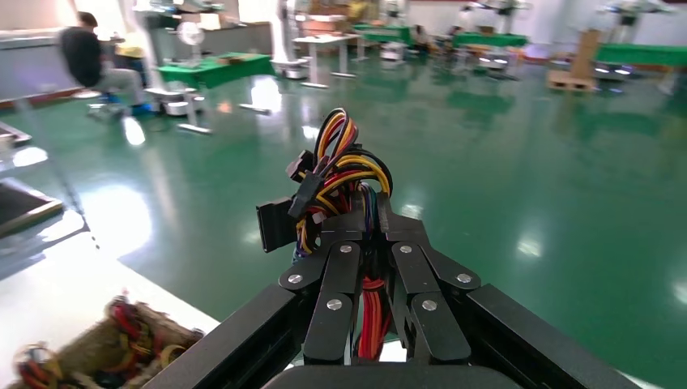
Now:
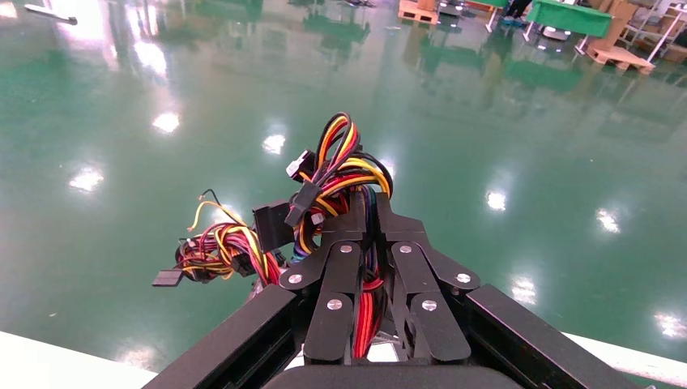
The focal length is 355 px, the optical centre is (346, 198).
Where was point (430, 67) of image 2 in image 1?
[585, 136]
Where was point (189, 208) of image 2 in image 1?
hidden
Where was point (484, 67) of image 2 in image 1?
[659, 133]
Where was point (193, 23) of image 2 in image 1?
[348, 107]
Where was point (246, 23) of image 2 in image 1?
[393, 103]
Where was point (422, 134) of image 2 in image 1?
[576, 207]
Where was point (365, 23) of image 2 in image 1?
[510, 96]
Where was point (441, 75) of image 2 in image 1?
[599, 144]
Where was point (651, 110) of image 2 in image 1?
out of view
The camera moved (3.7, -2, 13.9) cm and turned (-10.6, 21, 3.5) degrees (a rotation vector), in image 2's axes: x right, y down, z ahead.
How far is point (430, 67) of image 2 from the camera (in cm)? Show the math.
In image 1: (585, 136)
Lens distortion: small
Without the rotation = (585, 136) rotated by (10.6, -21, -3.5) degrees = (429, 70)
Disparity in y = 70 - 67 = 3 px, too small to triangulate
Estimated depth ≈ 378.5 cm
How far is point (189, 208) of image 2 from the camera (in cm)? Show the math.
In image 1: hidden, so can't triangulate
Estimated depth ≈ 175.4 cm
